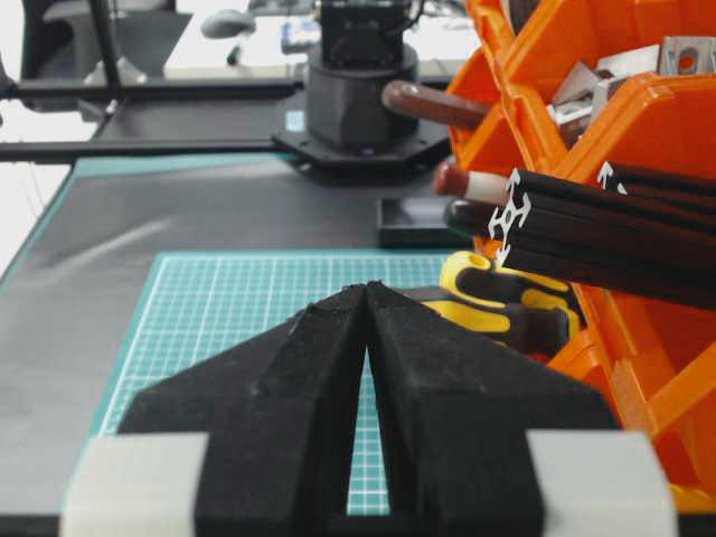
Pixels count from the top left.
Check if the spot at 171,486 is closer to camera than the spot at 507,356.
yes
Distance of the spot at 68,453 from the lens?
0.41m
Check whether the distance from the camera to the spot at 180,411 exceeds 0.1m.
no
